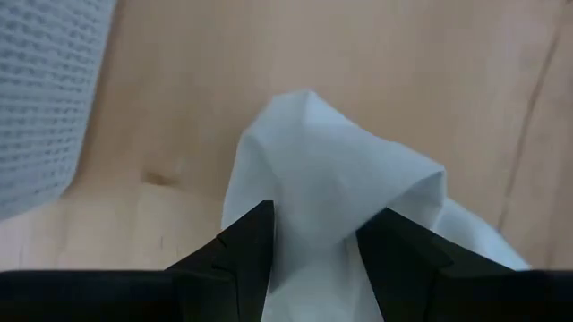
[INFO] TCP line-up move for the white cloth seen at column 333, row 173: Right: 0.5cm and up: 1.9cm
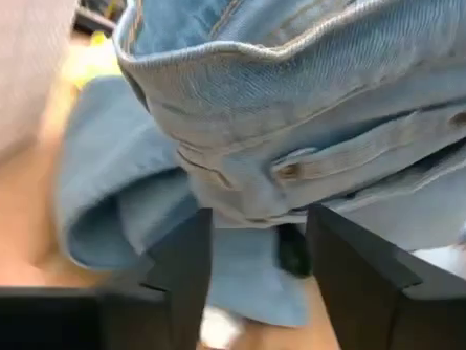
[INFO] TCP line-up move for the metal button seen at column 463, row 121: Right: 7.7cm and up: 2.8cm
